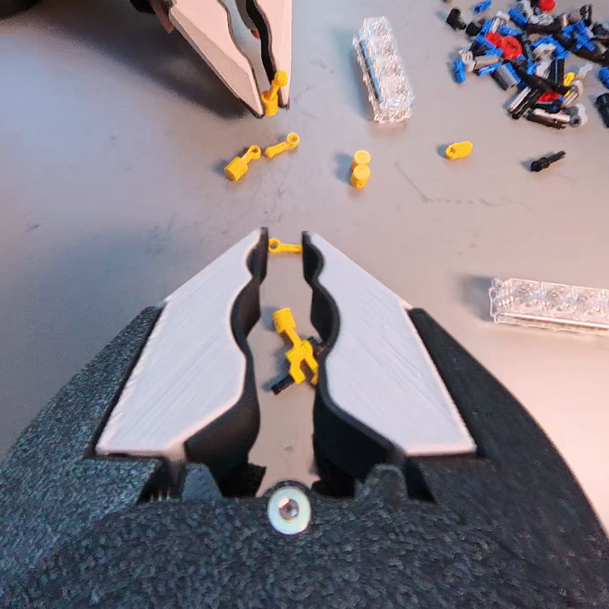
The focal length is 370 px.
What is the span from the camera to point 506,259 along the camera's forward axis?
0.216 metres

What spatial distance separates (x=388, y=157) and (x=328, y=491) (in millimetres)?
187

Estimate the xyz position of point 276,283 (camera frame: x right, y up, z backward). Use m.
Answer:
(-0.016, 0.012, -0.198)

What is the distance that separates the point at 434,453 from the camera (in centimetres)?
6.7

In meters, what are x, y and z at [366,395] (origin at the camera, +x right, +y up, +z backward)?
(0.012, -0.017, -0.075)

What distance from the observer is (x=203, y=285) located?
4.04 inches

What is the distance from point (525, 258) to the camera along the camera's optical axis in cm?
21.8

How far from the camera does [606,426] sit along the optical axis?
0.200m

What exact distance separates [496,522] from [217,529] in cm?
4.0

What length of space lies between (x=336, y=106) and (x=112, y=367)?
0.216 m

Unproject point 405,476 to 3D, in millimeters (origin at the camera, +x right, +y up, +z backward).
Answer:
(17, -29, -66)

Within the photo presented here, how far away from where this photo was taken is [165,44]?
0.735ft

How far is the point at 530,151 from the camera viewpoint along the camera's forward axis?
0.776 feet

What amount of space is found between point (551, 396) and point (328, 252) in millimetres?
157

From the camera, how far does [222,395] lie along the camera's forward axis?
0.242 feet

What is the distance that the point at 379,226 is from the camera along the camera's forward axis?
212mm

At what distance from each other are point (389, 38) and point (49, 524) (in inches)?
10.86
